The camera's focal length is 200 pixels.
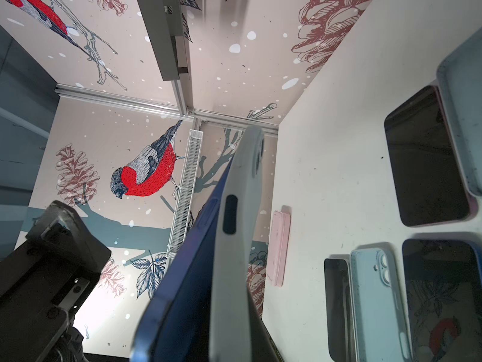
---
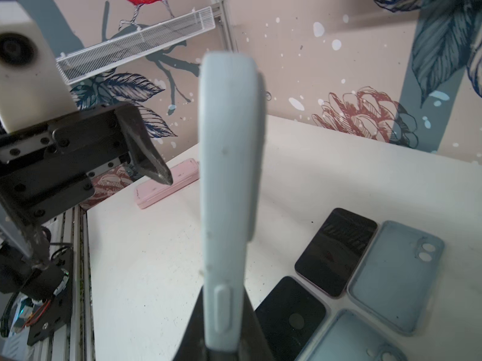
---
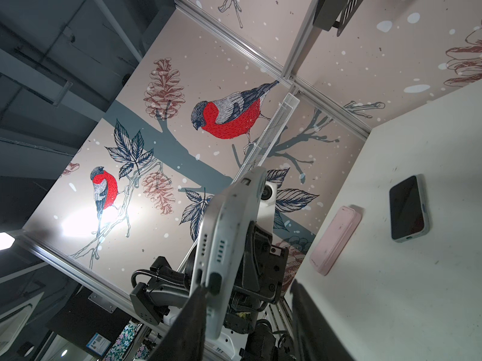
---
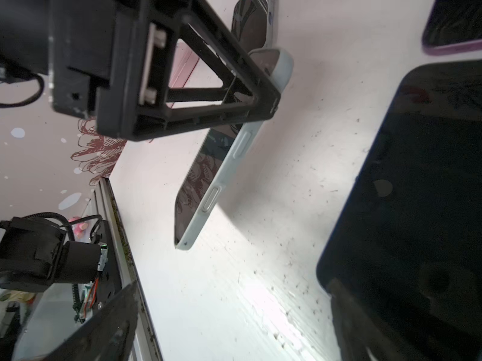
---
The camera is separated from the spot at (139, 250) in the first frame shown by 78 cm.
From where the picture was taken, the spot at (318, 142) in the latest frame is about 17 cm away.
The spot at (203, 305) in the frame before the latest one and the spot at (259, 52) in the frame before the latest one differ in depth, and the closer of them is the spot at (203, 305) in the frame before the latest one.
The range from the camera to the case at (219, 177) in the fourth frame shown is 14 cm.
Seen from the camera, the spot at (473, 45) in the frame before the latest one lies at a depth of 42 cm.
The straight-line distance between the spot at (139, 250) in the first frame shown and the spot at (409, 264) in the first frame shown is 81 cm.
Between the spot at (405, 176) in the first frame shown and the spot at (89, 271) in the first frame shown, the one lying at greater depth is the spot at (405, 176) in the first frame shown.
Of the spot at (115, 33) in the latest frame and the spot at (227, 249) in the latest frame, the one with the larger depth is the spot at (227, 249) in the latest frame.
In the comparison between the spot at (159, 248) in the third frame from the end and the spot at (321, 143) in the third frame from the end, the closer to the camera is the spot at (159, 248) in the third frame from the end.
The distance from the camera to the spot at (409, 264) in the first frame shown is 24 cm.
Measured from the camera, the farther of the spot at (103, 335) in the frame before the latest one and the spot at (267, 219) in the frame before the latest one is the spot at (103, 335) in the frame before the latest one.
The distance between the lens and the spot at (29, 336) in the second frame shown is 34 cm.
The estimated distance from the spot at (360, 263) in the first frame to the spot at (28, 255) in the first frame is 41 cm.
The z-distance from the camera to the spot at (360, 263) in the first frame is 33 cm.
